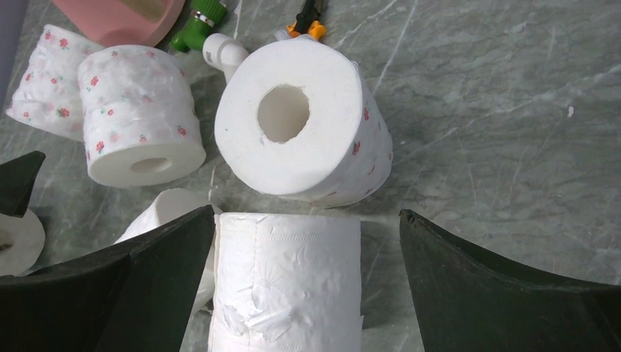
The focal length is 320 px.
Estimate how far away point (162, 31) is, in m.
0.412
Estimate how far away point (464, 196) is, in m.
0.266
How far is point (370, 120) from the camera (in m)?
0.210
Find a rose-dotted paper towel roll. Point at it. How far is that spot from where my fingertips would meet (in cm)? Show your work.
Where the fingertips would meet: at (304, 214), depth ≈ 14.9 cm
Rose-dotted paper towel roll: at (46, 104), depth ≈ 34.9 cm
Forward = object depth - fingertip depth = 34.9 - 14.9 = 20.0 cm
Right of the fingertips ≈ -29.4 cm
Down from the fingertips ≈ -9.6 cm
Distance = √(forward² + right² + down²) = √(20.0² + (-29.4)² + (-9.6)²) = 36.8 cm
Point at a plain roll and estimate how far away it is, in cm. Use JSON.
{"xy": [288, 269], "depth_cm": 20.3}
